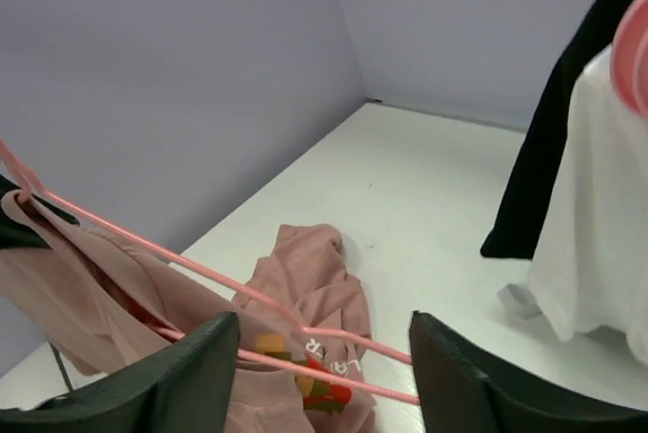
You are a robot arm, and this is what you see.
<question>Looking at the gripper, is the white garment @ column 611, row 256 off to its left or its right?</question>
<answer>right</answer>
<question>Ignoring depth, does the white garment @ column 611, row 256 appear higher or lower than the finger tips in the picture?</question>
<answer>higher</answer>
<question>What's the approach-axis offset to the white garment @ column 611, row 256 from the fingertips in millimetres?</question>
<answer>approx. 103 mm</answer>
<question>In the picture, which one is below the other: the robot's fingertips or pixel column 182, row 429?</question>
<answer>pixel column 182, row 429</answer>
